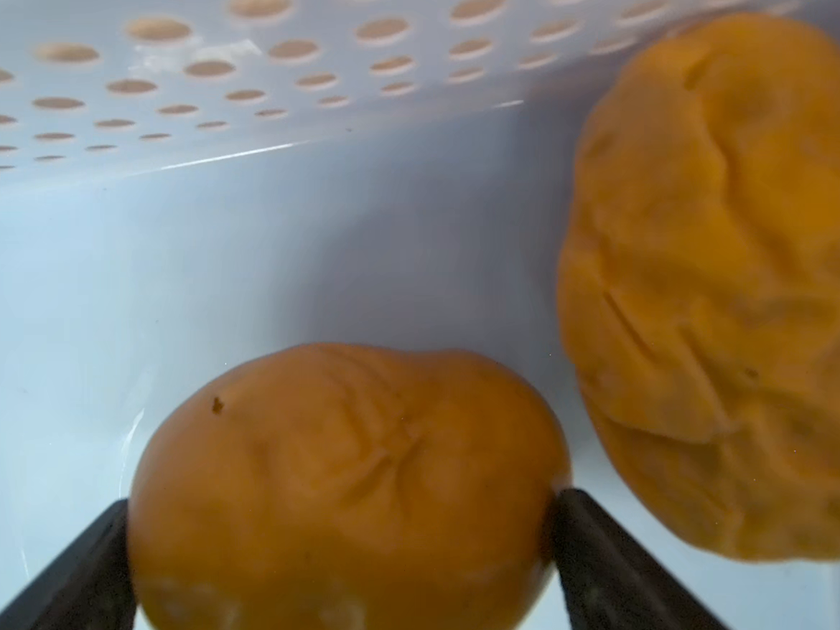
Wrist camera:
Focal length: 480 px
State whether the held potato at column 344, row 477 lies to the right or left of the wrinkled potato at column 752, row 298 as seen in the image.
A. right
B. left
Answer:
B. left
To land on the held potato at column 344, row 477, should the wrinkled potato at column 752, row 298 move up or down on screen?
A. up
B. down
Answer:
B. down
